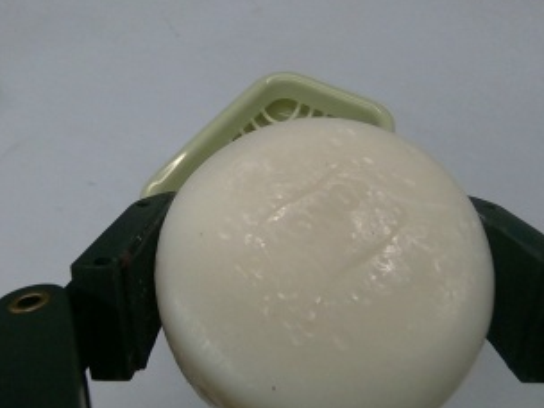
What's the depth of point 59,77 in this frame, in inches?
roughly 11.7 inches
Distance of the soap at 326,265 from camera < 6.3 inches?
yes
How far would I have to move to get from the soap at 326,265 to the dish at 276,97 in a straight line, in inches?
roughly 6.9 inches
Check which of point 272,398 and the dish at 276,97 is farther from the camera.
the dish at 276,97
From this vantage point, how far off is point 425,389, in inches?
roughly 2.4 inches
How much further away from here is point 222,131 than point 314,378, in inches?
roughly 5.8 inches
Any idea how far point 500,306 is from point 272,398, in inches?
roughly 1.9 inches
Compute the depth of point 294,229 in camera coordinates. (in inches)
roughly 2.8 inches
